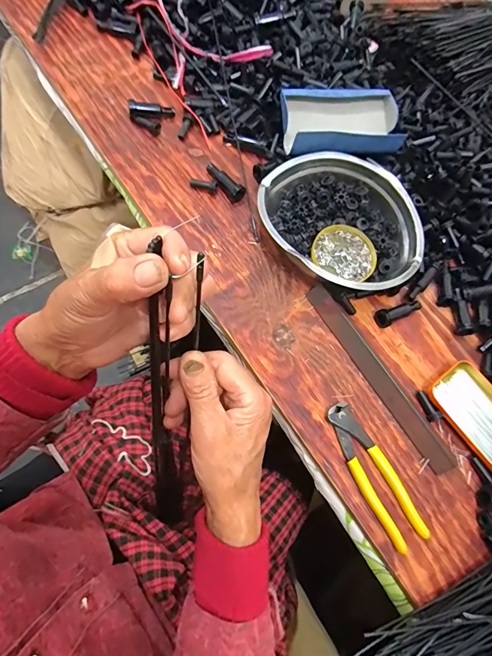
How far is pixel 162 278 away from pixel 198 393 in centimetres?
10.2

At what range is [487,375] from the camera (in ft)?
1.676

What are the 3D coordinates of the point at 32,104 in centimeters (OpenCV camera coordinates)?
(-47.0, -49.1, 85.6)

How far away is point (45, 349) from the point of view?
0.871 feet

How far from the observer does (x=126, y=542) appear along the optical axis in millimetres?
463

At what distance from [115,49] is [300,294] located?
511 mm

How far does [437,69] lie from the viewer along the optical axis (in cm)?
64.4

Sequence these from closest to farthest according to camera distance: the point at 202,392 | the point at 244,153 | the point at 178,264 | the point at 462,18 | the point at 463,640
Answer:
the point at 178,264, the point at 202,392, the point at 463,640, the point at 244,153, the point at 462,18

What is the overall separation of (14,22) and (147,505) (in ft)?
2.526

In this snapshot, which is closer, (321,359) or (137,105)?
(321,359)

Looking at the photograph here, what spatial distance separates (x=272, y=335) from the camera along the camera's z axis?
0.490 m

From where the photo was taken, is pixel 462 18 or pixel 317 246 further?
pixel 462 18

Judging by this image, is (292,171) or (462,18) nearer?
(292,171)

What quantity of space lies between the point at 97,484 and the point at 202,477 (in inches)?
12.55

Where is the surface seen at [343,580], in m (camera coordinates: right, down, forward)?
(0.266, 0.689, 1.065)

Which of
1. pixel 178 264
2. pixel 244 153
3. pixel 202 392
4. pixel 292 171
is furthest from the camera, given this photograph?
pixel 244 153

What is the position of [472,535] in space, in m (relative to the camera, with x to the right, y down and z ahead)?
(0.258, 0.236, 0.444)

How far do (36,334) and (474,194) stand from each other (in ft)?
1.887

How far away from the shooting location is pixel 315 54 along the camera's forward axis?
1.980 ft

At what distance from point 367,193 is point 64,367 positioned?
454 mm

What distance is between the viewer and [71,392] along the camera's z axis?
295mm

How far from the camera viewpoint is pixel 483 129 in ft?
2.028

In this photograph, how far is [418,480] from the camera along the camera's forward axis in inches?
17.90
